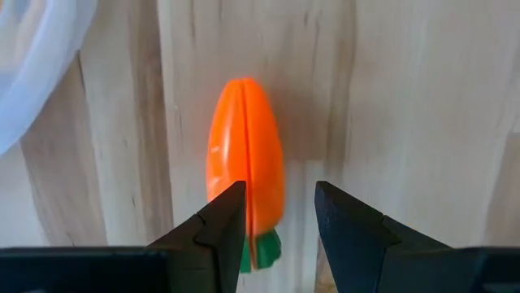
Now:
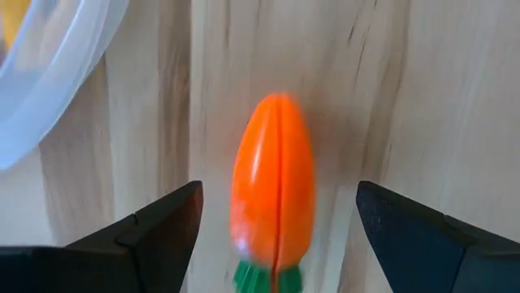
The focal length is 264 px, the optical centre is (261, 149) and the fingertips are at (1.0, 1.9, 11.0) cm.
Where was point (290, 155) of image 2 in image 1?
[256, 135]
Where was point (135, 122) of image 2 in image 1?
[113, 114]
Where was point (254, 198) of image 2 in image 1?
[227, 175]
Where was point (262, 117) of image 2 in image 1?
[229, 99]
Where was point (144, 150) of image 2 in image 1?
[124, 140]
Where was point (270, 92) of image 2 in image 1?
[235, 75]
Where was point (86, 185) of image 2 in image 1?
[72, 182]
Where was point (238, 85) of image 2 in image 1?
[207, 71]
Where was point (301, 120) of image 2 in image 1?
[265, 99]
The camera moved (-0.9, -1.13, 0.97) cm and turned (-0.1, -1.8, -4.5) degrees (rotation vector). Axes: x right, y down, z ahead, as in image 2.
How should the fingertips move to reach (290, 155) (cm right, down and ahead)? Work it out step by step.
Same point in image 1: (256, 135)
Lens distortion: small
Without the rotation = (256, 135) rotated by (0.1, 1.8, 4.5) degrees = (265, 135)
Disparity in x = 265 - 290 = -25 px
Pixels from centre = 265 - 261 = 4 px
Depth = (focal length · move right - pixels from centre · move ahead) / disparity = (264 · (-0.9) - 4 · 0.97) / (-25) = (-237.6 - 3.88) / (-25) = -241.48 / (-25) = 9.7 cm
Right of the camera = (x - centre x) · depth / focal length = (290 - 261) · 9.7 / 264 = 1.1 cm
Down from the camera = (y - centre y) · depth / focal length = (155 - 149) · 9.7 / 264 = 0.2 cm
From the fingertips = (right, down, depth) - fingertips = (1.1, 0.2, 9.7) - (1.0, 1.9, 11.0) = (0.1, -1.7, -1.3) cm
Between the fingers? no
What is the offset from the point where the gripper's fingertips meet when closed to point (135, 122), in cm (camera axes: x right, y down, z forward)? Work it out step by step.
Same point in image 1: (113, 114)
Lens distortion: small
Without the rotation = (113, 114) rotated by (0.1, 1.8, 4.5) degrees = (127, 103)
Disparity in y = 103 - 122 = -19 px
Pixels from centre = 103 - 149 = -46 px
Depth = (focal length · move down - pixels from centre · move ahead) / disparity = (264 · (-1.13) - (-46) · 0.97) / (-19) = (-298.32 - (-44.62)) / (-19) = -253.7 / (-19) = 13.4 cm
Right of the camera = (x - centre x) · depth / focal length = (135 - 261) · 13.4 / 264 = -6.4 cm
Down from the camera = (y - centre y) · depth / focal length = (122 - 149) · 13.4 / 264 = -1.4 cm
From the fingertips = (right, down, depth) - fingertips = (-6.4, -1.4, 13.4) - (1.0, 1.9, 11.0) = (-7.4, -3.3, 2.4) cm
Between the fingers? no
